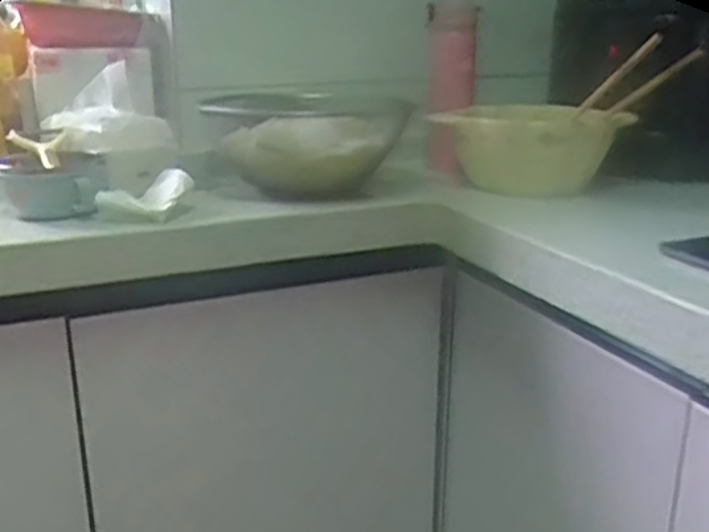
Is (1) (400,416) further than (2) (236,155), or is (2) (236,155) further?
(1) (400,416)

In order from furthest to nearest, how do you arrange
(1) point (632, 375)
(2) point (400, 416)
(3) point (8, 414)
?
(2) point (400, 416)
(3) point (8, 414)
(1) point (632, 375)

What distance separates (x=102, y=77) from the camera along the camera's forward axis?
84.6 centimetres

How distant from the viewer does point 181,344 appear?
93.2 centimetres

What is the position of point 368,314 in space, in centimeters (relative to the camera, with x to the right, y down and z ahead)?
(1.6, 5.7, 91.1)

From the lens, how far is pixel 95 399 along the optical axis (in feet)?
3.160

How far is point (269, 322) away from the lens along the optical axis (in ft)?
2.994

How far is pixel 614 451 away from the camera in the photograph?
0.748 m

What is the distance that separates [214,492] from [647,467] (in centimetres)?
57.3

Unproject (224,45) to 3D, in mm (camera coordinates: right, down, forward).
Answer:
(-200, -338, 1170)

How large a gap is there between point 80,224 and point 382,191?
16.16 inches

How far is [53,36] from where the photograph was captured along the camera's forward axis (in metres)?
1.029

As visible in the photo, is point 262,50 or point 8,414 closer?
point 8,414

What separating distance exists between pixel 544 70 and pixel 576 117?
0.752ft

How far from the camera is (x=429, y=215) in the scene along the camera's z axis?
78.3 cm

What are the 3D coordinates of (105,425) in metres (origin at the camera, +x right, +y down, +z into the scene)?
(-0.321, 0.205, 0.976)

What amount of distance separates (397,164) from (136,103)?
0.356 meters

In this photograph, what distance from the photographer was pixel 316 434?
101.5 centimetres

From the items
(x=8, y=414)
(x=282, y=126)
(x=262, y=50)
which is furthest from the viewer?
(x=262, y=50)

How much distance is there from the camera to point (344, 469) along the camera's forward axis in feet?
3.388

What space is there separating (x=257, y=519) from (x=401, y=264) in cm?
45.4

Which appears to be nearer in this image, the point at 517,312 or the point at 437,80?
the point at 517,312

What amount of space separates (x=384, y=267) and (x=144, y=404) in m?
0.372
